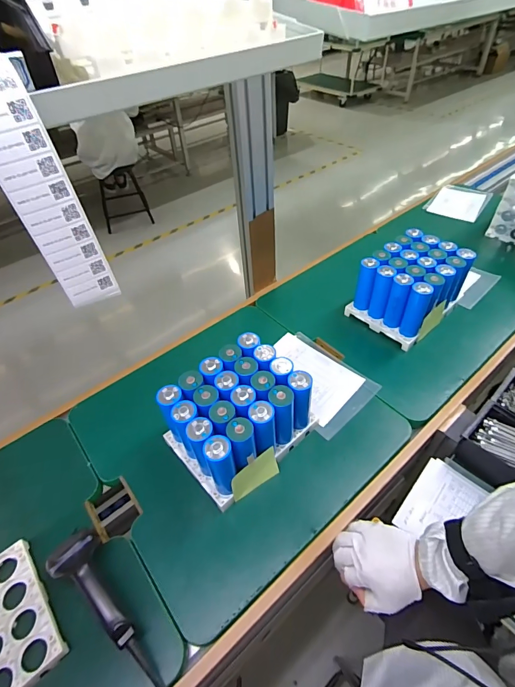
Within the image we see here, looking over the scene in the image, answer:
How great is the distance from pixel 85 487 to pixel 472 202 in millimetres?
1471

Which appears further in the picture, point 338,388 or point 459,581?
point 338,388

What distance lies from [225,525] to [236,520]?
0.020 meters

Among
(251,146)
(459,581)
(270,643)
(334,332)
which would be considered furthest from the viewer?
(270,643)

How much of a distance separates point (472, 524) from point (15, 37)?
2.488 ft

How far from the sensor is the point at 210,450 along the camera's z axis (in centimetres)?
50.2

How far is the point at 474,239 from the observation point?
3.775ft

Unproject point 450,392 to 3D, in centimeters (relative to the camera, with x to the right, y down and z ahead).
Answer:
(39.1, 10.0, 72.5)

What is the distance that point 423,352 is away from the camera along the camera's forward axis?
2.689 feet

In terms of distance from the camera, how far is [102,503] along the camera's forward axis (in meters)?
0.603

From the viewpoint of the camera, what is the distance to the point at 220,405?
0.553 meters

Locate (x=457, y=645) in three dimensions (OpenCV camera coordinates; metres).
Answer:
(0.308, 0.467, 0.553)

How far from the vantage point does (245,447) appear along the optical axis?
0.532 meters

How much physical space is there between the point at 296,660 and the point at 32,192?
4.567 ft

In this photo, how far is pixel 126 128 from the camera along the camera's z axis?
8.019 feet

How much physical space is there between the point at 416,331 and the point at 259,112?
55.2 centimetres

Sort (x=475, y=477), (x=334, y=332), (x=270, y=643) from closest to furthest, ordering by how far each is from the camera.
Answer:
(x=475, y=477), (x=334, y=332), (x=270, y=643)

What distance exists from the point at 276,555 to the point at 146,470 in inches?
11.48

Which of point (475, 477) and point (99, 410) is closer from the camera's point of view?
point (475, 477)

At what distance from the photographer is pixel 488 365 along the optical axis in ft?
2.517

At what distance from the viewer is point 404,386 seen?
0.747 metres

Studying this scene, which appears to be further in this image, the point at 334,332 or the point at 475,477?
the point at 334,332

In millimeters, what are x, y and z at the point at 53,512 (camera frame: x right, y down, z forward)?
(-410, 339, 719)
